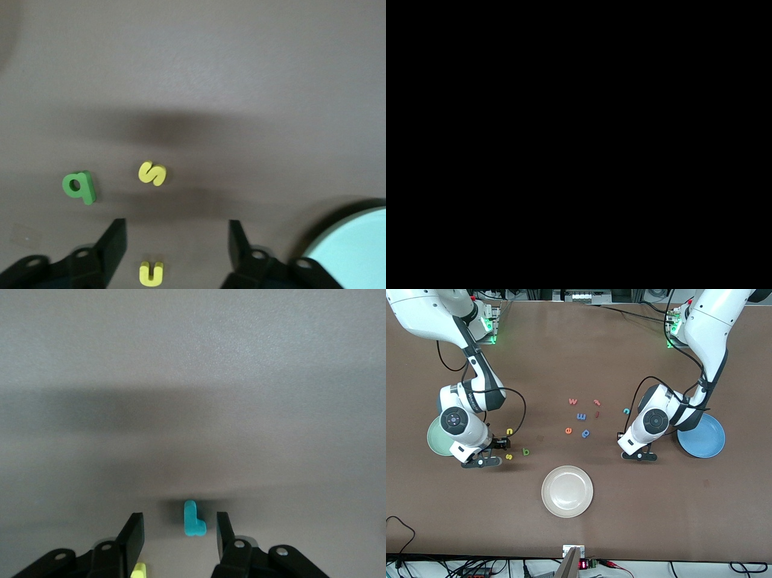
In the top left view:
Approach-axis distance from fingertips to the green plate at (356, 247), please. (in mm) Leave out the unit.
64
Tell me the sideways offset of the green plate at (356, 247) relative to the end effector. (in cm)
17.7 to the right
